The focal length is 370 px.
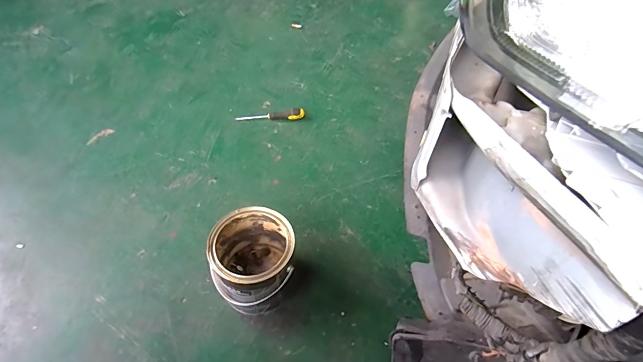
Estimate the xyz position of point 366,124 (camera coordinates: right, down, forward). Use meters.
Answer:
(0.138, -0.172, 1.142)

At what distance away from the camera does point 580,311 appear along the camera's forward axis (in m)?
0.282

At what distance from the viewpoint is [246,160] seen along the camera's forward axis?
1.035m

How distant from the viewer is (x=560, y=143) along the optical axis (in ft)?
0.866

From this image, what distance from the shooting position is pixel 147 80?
1249mm

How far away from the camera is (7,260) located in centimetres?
81.6

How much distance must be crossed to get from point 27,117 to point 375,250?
1080 millimetres

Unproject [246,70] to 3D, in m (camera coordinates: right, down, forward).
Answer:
(-0.261, -0.385, 1.299)

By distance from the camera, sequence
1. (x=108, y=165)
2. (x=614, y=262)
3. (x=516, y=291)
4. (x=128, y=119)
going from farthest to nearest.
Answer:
1. (x=128, y=119)
2. (x=108, y=165)
3. (x=516, y=291)
4. (x=614, y=262)

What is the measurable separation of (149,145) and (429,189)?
88.4cm

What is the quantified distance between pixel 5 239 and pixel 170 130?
0.467 m

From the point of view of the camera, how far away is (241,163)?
1027mm

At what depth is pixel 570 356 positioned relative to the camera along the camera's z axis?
340mm

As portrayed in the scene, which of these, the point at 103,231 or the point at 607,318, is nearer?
the point at 607,318

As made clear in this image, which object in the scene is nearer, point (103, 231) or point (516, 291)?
point (516, 291)

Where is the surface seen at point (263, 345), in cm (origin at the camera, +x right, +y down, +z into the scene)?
(-11.3, 32.1, 72.7)

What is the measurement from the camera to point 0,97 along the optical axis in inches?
45.32

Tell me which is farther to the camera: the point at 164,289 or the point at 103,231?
the point at 103,231

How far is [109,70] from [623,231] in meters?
1.446

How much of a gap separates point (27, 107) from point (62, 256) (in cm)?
58.8

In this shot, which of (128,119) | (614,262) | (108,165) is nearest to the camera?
(614,262)

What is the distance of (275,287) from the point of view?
0.695 metres

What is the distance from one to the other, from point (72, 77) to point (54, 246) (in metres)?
0.673
